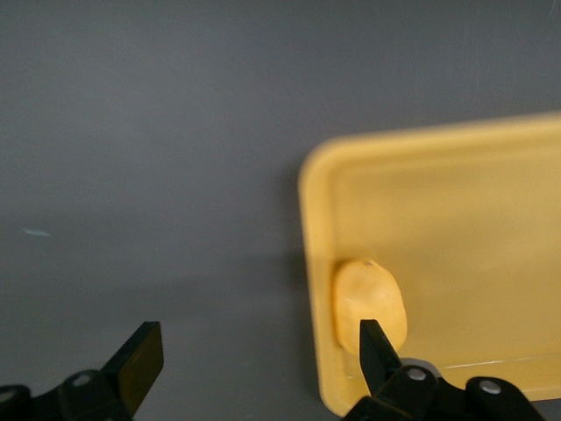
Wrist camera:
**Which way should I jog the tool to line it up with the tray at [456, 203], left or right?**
Right

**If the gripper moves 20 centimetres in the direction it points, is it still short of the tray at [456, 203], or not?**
Nope

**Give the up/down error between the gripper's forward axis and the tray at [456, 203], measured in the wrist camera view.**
6.0 centimetres up

